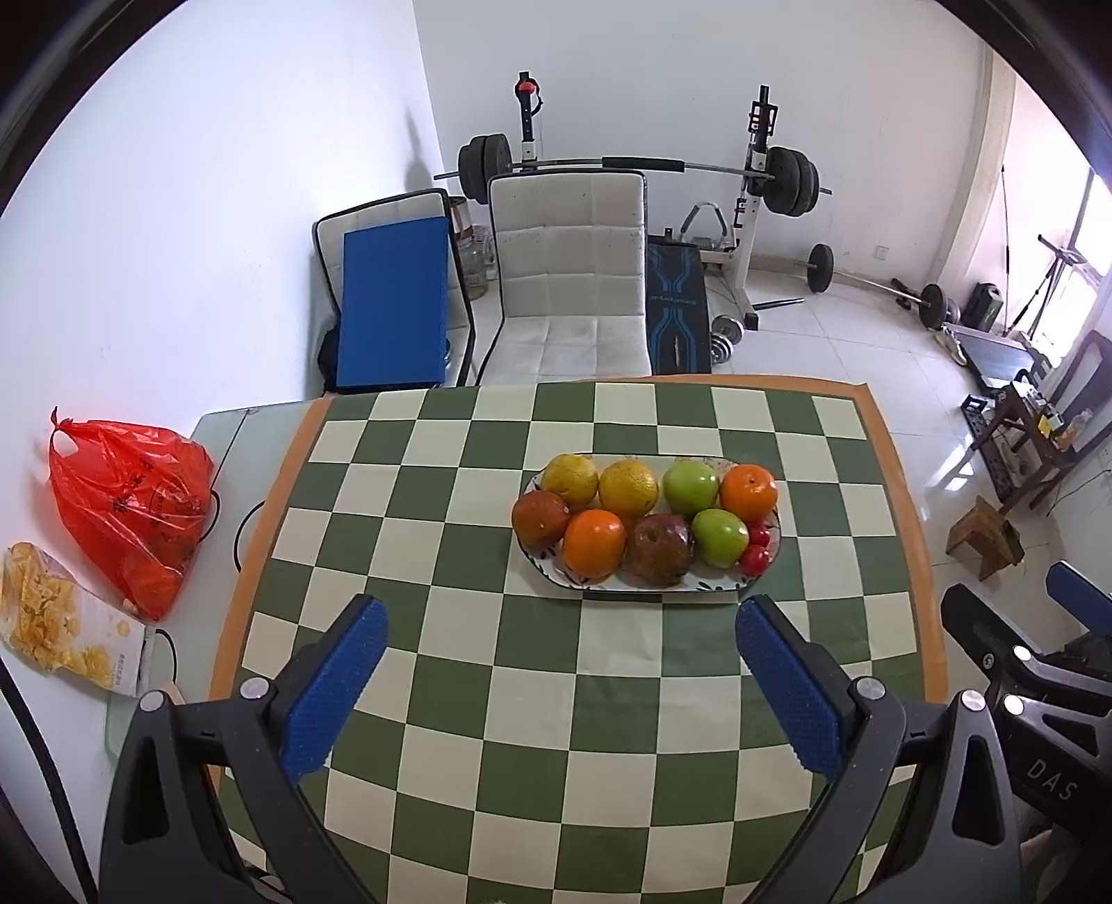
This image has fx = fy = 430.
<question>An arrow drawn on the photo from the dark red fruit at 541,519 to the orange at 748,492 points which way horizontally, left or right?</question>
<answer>right</answer>
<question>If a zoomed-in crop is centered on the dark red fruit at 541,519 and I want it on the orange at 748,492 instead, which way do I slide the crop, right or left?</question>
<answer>right</answer>
